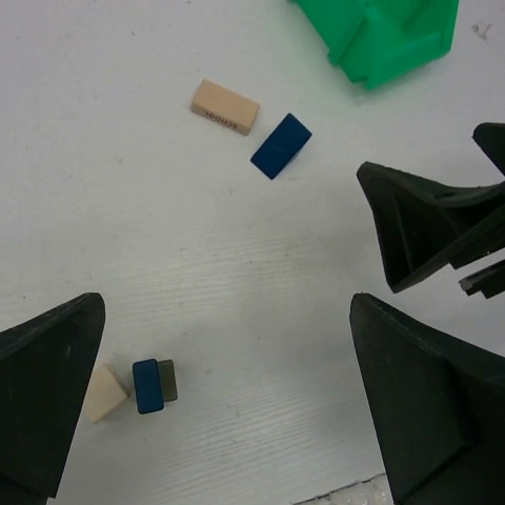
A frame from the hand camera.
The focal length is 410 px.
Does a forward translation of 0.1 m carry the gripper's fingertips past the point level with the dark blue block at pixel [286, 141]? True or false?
false

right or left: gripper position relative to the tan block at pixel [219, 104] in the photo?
right

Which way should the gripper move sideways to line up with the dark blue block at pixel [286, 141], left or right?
right

